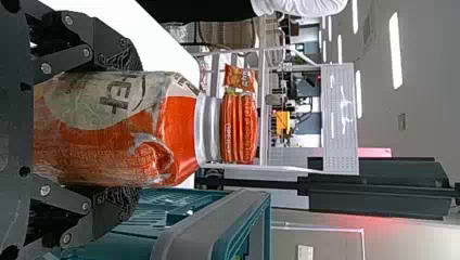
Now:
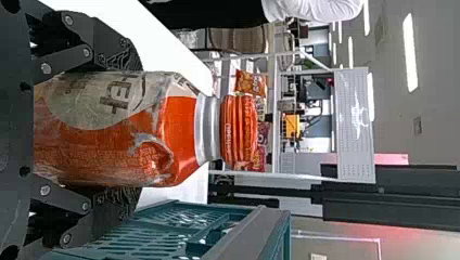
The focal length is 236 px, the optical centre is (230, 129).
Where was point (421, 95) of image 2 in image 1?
[405, 93]
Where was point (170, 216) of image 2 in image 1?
[155, 198]
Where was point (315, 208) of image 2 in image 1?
[301, 199]
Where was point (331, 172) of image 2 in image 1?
[317, 165]
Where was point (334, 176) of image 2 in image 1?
[320, 168]
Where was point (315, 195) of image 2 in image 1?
[301, 187]
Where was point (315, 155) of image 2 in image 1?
[302, 149]
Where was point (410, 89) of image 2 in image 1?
[395, 86]
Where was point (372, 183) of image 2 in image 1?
[356, 175]
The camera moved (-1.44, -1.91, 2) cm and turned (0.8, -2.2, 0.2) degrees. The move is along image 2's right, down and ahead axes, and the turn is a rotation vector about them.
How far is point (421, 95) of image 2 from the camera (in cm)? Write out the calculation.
Same point in image 1: (405, 93)
Lens distortion: small
With the camera's turn undone = (405, 93) rotated by (-0.8, 2.2, -0.2) degrees = (419, 95)
Shift in x = 419 - 421 = -2 px, too small to triangulate
Estimated depth ≈ 348.1 cm
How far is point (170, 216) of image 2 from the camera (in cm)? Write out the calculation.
Same point in image 1: (155, 198)
Lens distortion: small
With the camera's turn undone = (155, 198) rotated by (-0.8, 2.2, -0.2) degrees = (165, 201)
Shift in y = 201 - 216 = -15 px
Pixels from centre = 201 - 129 = 72 px
Depth = (focal length · move down - pixels from centre · move ahead) / shift = (236 · (-1.91) - 72 · 2) / (-15) = (-450.76 - 144) / (-15) = -594.76 / (-15) = 39.7 cm
